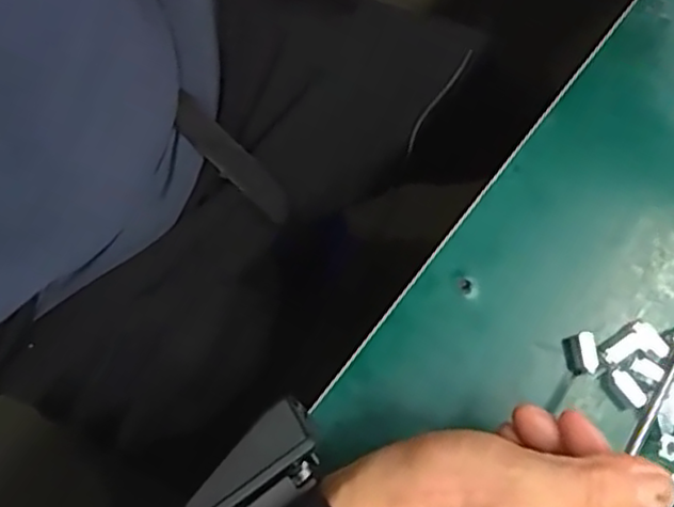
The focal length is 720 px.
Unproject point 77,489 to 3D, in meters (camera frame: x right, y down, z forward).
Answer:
(-0.343, 0.311, 0.949)

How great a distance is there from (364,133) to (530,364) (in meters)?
0.300

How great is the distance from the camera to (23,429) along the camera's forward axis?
0.984 m

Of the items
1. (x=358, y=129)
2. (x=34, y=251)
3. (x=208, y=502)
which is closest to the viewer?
(x=208, y=502)

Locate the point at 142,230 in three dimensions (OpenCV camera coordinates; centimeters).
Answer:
(-13.8, -1.7, 51.2)

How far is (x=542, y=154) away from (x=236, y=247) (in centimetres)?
25.1

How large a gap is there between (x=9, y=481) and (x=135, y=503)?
0.534 feet

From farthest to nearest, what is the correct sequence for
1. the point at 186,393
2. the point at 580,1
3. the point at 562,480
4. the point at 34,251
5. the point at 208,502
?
1. the point at 580,1
2. the point at 186,393
3. the point at 34,251
4. the point at 208,502
5. the point at 562,480

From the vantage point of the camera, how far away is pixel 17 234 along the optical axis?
348 mm

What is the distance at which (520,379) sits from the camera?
38.8 centimetres

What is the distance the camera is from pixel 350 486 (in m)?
0.309

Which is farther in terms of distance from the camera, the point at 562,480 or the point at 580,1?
the point at 580,1

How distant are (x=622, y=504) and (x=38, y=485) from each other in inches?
33.13

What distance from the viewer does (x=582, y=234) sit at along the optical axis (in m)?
0.408

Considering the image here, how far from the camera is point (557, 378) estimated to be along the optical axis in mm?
389

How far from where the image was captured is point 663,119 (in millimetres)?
434

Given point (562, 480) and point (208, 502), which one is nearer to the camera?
point (562, 480)

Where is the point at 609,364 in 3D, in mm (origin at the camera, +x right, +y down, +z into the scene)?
(142, 58, 379)

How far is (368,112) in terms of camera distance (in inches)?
24.55

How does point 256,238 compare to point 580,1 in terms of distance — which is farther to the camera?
point 580,1

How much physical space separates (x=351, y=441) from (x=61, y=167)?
20.8 centimetres

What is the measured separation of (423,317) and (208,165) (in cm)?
22.9

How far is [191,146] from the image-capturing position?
20.77 inches
